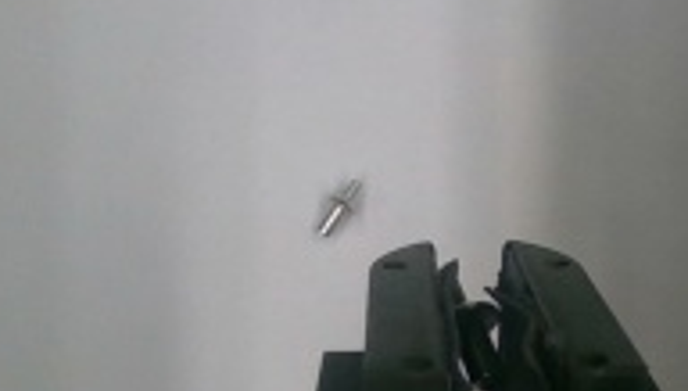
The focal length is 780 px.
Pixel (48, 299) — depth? ~0.211 metres
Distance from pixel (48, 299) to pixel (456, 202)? ~0.112 metres
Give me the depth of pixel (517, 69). ~0.214 metres
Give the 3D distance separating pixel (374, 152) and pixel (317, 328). ~0.050 metres
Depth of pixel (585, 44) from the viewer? ~0.215 metres
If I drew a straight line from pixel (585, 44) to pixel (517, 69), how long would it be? ~0.020 metres
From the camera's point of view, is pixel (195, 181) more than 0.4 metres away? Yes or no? no
